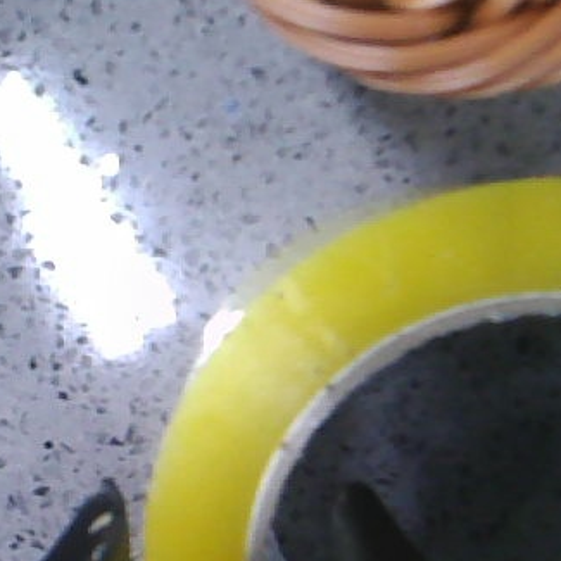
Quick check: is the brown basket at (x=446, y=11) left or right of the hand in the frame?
Right
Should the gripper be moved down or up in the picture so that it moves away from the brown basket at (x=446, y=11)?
Down
